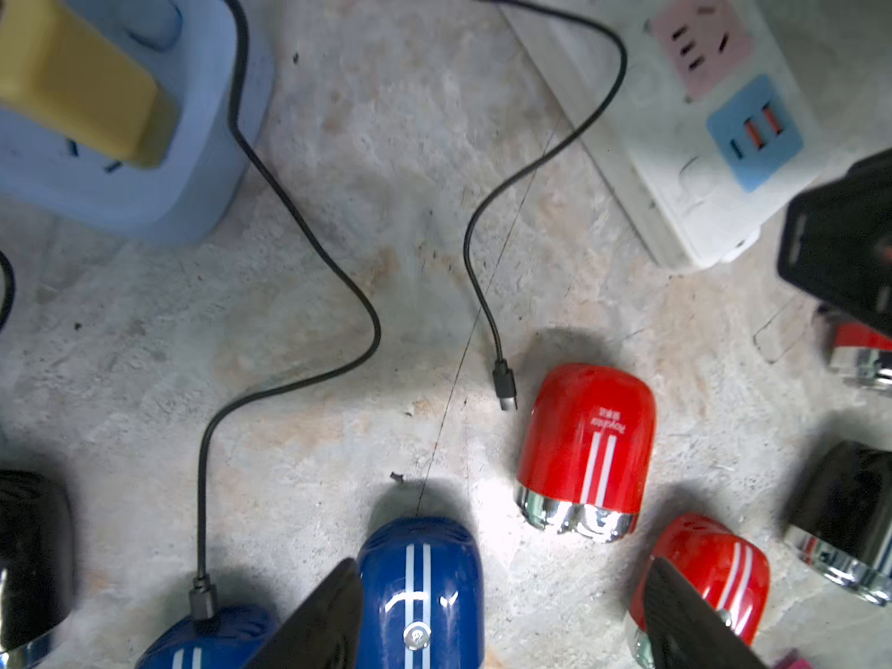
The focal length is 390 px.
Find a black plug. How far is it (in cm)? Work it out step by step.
Pixel: (503, 375)
Edge pixels: (500, 360), (509, 410)
Apparent span = sqrt((509 - 500)**2 + (410 - 360)**2) = 51 px
Physical span ~ 2.3 cm
Distance from the camera = focal length * physical span / apparent span = 390 * 2.3 / 51 = 17.6 cm
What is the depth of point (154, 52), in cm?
13.0
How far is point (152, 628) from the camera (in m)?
0.171
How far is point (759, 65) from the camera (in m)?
0.160
